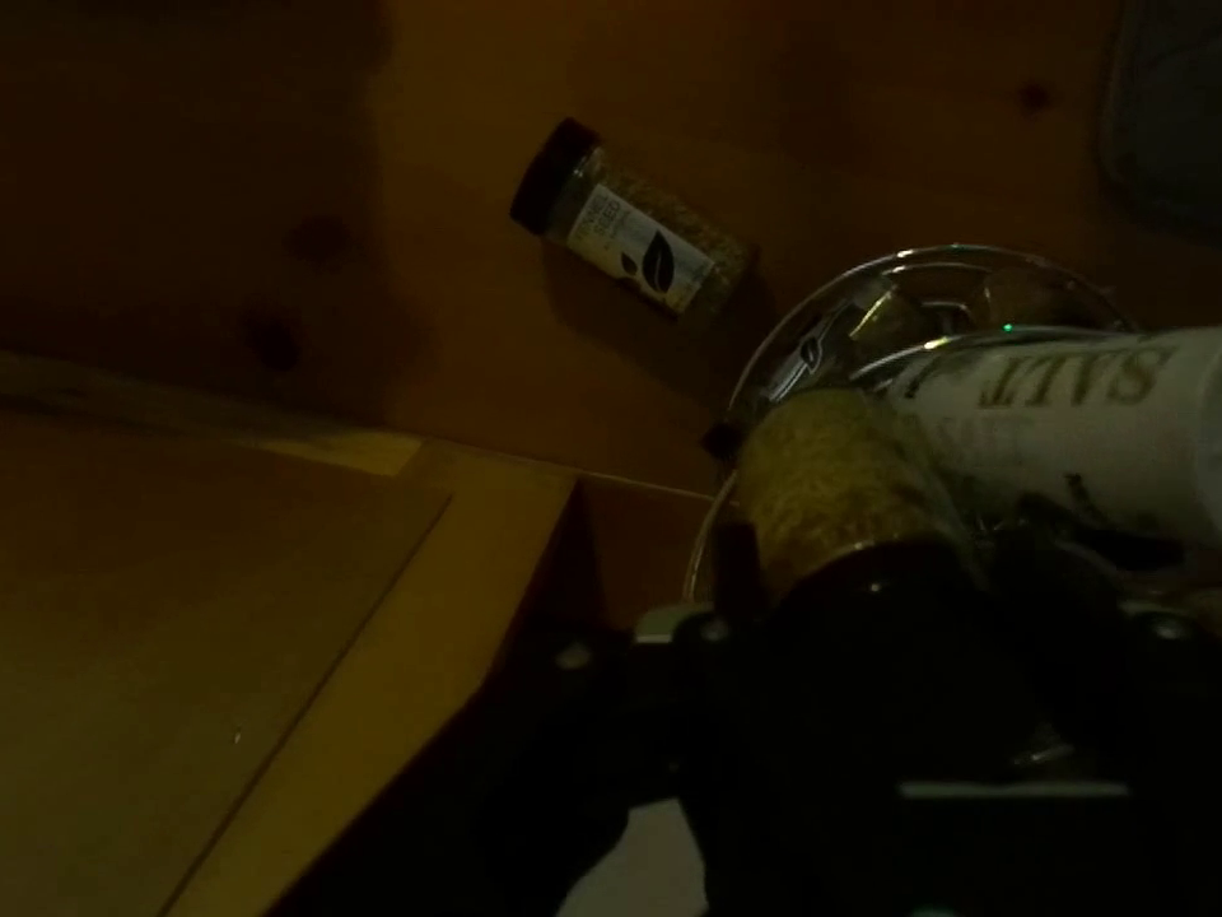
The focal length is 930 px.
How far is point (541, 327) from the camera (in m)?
0.412
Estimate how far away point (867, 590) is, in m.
0.147
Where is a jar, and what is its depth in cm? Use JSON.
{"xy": [639, 234], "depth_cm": 34.8}
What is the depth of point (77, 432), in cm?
38.1
